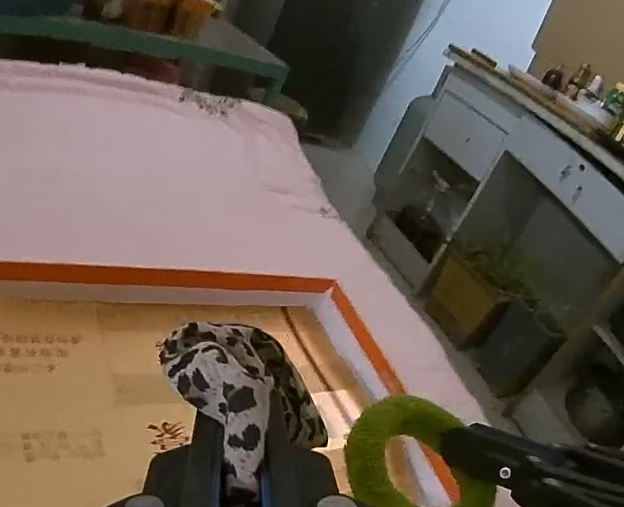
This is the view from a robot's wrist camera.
Input: Distance from camera to the surface at (164, 101): does it exceed 30 cm? True or false?
Output: true
Input: Report the depth value at the surface at (255, 48). (in centimeters) Leave out the unit.
Output: 127.2
Input: Let me know the depth of the surface at (202, 343). (in centimeters) Leave out the unit.
Output: 11.7
